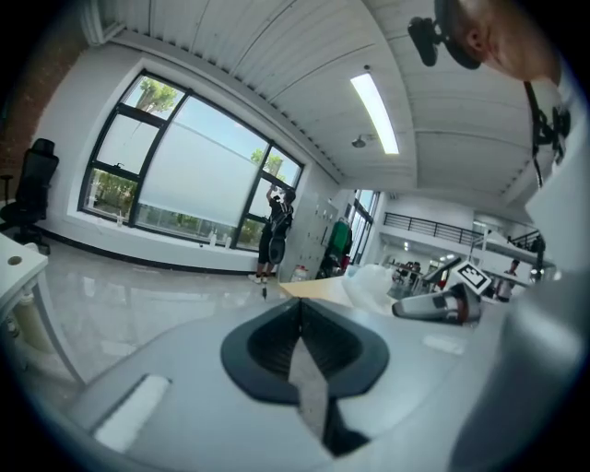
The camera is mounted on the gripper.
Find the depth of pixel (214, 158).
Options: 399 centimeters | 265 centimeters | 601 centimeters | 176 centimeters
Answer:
176 centimeters
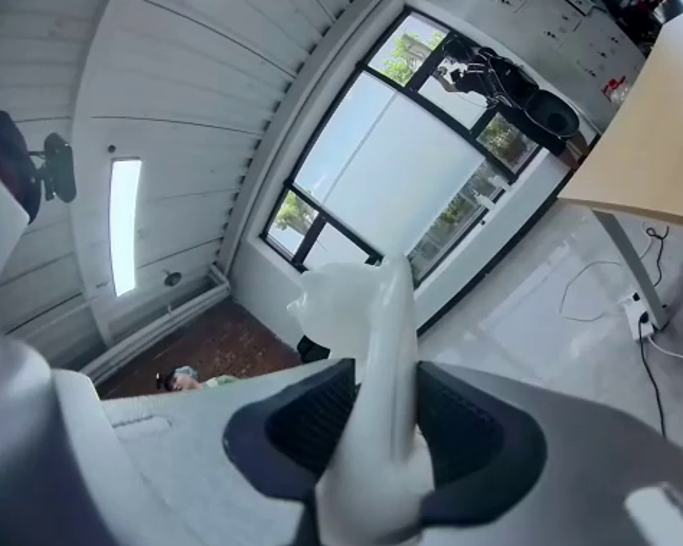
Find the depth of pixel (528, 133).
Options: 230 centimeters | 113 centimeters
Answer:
113 centimeters
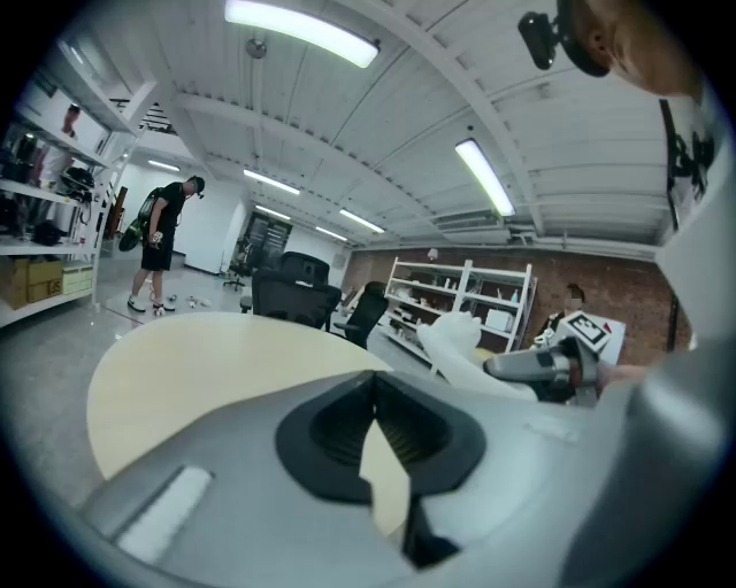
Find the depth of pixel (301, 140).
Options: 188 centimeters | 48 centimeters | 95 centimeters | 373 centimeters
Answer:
188 centimeters
